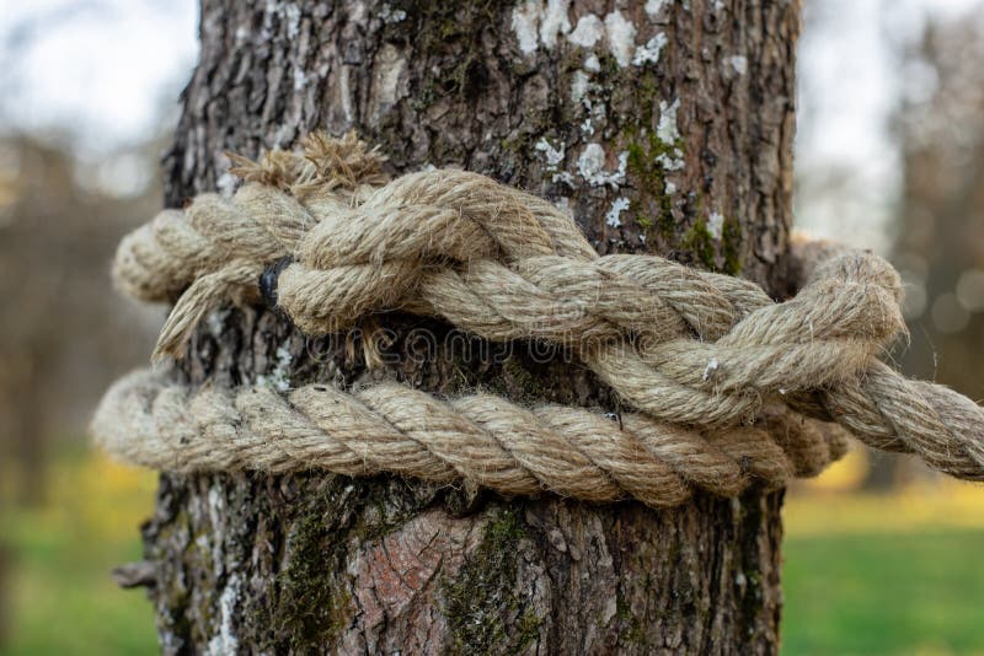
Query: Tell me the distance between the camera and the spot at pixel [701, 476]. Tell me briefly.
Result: 47.9 centimeters, roughly.
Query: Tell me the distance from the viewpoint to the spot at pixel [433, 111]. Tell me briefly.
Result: 50.2 centimeters from the camera.
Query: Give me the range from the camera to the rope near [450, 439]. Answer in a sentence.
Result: That's 46.7 centimeters.
